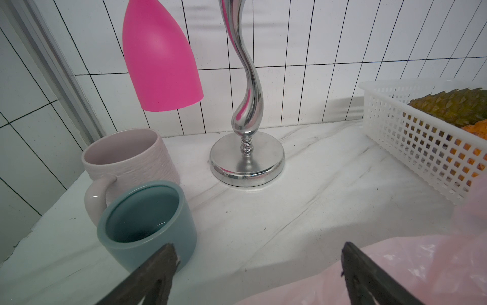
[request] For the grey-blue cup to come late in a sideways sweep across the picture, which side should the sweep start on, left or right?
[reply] Right
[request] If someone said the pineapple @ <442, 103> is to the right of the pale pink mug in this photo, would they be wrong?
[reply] No
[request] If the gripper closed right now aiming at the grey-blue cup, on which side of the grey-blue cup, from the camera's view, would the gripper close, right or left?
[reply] Right
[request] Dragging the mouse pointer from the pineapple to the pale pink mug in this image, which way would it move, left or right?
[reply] Left
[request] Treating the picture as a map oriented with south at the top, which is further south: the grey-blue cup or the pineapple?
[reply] The pineapple
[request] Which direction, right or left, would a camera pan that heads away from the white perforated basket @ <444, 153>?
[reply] Left
